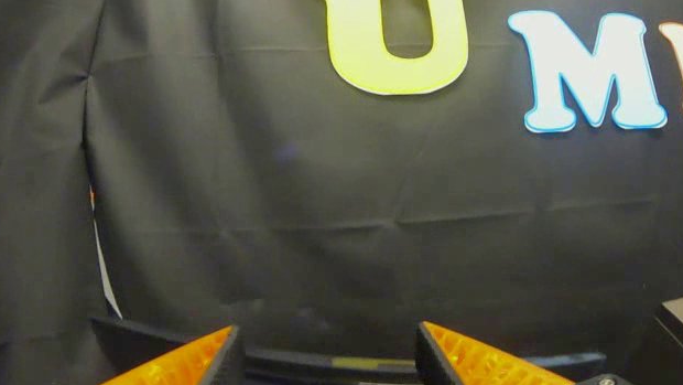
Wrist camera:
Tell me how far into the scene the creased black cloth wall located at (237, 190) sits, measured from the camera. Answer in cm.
Approximately 67.0 cm.
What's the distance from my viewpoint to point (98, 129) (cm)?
Approximately 57.0 cm.
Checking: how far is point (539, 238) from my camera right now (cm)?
Approximately 66.1 cm.
